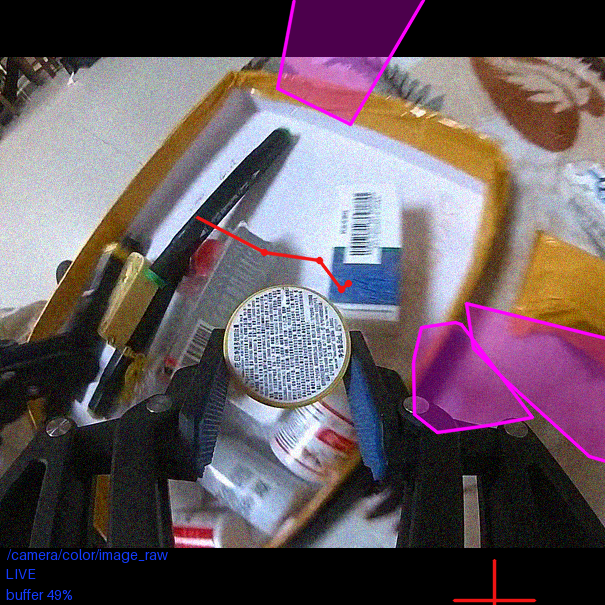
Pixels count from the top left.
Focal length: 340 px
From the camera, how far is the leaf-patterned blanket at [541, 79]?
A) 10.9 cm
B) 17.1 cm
B

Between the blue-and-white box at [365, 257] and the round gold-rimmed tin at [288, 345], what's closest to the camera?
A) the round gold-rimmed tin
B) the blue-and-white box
A

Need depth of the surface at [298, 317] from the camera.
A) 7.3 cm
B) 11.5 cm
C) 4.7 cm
B

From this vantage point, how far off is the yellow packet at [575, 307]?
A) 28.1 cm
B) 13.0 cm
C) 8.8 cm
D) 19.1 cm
B

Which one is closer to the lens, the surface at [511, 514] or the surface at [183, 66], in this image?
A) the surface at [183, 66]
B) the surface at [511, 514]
B

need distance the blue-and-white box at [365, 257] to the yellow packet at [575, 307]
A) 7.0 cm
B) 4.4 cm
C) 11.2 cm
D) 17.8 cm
C

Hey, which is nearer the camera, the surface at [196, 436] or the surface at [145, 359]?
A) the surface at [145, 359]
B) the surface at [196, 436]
B

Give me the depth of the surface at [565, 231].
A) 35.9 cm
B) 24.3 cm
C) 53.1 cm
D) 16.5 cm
D

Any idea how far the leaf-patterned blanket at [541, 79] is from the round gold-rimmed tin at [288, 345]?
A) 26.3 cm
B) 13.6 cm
A

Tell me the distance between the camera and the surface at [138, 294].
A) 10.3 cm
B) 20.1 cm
B

